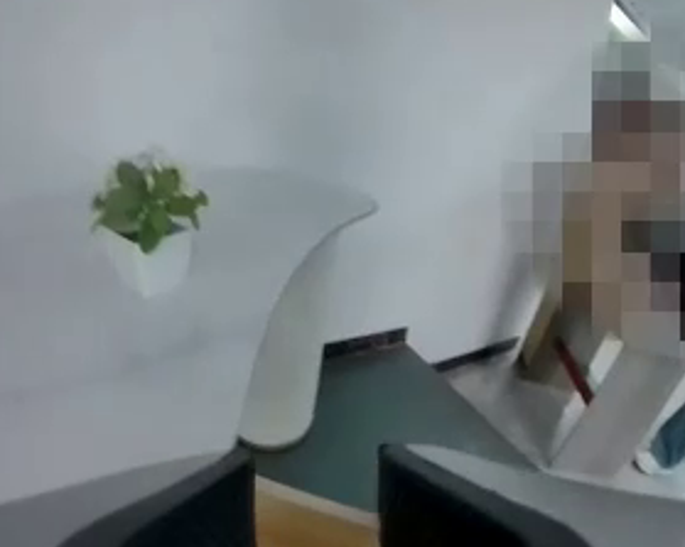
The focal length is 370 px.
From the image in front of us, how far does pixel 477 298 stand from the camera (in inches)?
75.22

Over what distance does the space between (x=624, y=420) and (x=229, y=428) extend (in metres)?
1.796

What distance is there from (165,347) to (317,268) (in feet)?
1.879

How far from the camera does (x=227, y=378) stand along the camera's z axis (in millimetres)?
272

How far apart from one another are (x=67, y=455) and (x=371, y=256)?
1268 millimetres

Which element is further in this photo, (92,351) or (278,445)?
(278,445)

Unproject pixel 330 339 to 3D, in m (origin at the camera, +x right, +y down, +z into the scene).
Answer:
(-0.049, 0.270, 1.488)

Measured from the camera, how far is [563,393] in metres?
1.983

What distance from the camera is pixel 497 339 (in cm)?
223.4

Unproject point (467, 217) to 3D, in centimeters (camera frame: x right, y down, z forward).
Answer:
(55.5, -25.0, 159.3)

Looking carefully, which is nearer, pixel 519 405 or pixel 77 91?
pixel 77 91

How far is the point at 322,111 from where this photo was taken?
3.463 ft

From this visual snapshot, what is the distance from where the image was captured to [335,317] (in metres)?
1.442

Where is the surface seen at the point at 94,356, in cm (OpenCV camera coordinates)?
(-20.2, 6.9, 26.3)

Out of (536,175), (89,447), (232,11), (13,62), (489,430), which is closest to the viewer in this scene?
(89,447)

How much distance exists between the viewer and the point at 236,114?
3.063ft

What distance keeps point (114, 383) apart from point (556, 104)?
205.2cm

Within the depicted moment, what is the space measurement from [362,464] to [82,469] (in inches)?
41.64

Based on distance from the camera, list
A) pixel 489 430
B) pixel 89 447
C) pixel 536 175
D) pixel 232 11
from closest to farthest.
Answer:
pixel 89 447 < pixel 232 11 < pixel 489 430 < pixel 536 175

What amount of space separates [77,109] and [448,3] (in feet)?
3.920

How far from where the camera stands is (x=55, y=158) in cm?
74.3

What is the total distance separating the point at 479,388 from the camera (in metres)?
1.956

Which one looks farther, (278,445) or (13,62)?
(278,445)
